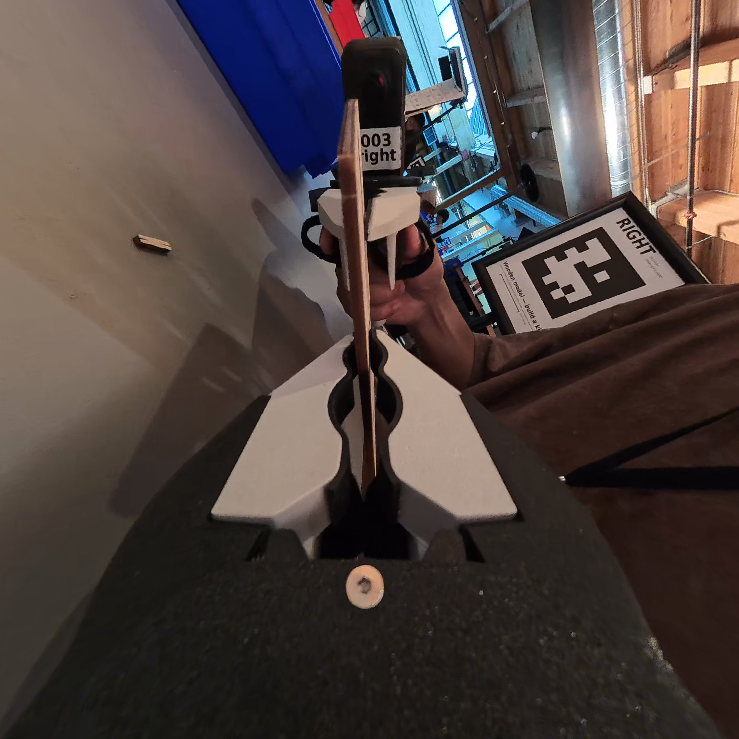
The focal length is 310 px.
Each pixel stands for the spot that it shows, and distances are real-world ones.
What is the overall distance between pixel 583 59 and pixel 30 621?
14.978ft

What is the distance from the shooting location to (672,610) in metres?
0.199

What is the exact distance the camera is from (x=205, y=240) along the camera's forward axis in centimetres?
18.3

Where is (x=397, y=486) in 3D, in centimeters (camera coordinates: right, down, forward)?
(0.6, 2.6, 7.1)

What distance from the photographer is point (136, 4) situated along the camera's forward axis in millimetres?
216

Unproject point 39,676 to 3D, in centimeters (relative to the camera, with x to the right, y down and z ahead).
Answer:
(-7.4, 6.9, 7.0)

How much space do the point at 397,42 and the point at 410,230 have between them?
0.119 m

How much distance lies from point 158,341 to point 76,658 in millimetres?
109

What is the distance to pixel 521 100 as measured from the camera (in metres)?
4.666

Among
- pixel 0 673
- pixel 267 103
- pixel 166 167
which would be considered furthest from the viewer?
pixel 267 103

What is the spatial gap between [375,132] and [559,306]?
1.638 ft

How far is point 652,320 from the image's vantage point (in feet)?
1.102

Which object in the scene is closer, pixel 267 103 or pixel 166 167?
pixel 166 167

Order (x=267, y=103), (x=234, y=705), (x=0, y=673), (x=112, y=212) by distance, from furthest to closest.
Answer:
(x=267, y=103)
(x=112, y=212)
(x=0, y=673)
(x=234, y=705)

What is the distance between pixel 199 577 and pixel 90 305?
0.354 feet

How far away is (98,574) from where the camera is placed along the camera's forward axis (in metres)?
0.086

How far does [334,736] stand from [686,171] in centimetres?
511.0

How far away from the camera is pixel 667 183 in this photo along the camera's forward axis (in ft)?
11.244

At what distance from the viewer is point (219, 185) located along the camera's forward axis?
220 millimetres

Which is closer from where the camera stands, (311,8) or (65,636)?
(65,636)

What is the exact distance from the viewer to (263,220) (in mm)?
262

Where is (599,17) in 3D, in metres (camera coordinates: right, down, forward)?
(1.880, -2.881, 2.565)
